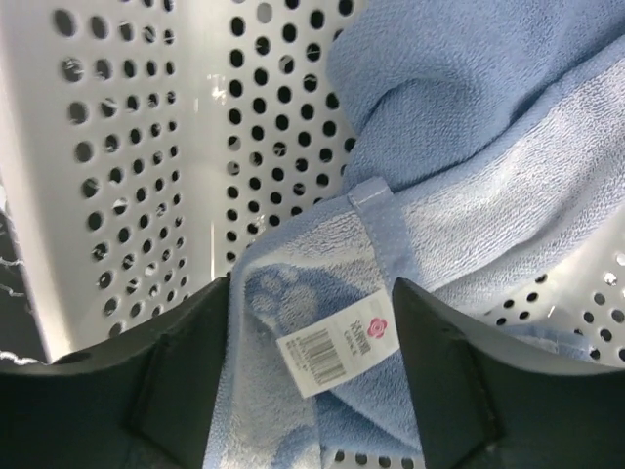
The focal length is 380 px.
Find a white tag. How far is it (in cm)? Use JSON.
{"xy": [337, 342], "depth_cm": 16.2}
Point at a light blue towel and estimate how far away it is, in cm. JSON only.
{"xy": [469, 127], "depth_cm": 15.3}
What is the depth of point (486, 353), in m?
0.077
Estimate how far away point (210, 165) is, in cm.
17.9
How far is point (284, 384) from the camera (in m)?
0.167
